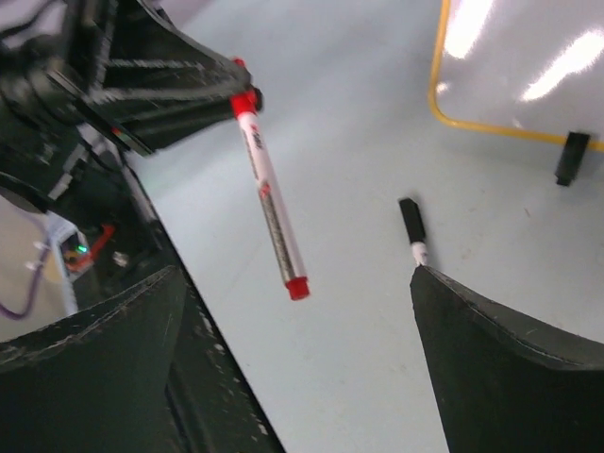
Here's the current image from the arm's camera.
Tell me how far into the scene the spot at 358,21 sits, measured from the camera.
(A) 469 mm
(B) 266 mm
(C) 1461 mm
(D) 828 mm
A
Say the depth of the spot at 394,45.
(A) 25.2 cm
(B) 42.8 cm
B
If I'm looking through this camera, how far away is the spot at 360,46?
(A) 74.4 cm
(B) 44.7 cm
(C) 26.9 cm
B
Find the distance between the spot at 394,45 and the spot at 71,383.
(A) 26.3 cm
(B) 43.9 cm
B
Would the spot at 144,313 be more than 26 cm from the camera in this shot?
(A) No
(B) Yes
A
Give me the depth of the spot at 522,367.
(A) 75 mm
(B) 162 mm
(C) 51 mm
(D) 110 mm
A
